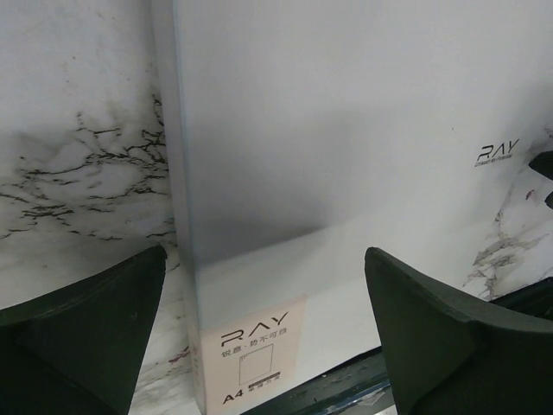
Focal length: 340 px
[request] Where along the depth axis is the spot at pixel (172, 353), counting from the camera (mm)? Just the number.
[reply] 190
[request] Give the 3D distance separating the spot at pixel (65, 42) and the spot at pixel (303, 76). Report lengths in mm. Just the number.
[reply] 75
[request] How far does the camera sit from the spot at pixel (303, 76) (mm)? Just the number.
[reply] 121
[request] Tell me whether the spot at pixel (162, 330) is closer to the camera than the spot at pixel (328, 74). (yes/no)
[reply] no
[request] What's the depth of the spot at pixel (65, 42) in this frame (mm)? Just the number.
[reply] 99
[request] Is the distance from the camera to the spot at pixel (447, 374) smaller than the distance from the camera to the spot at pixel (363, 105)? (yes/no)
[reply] yes
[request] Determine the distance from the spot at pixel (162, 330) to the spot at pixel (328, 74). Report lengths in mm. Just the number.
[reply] 148
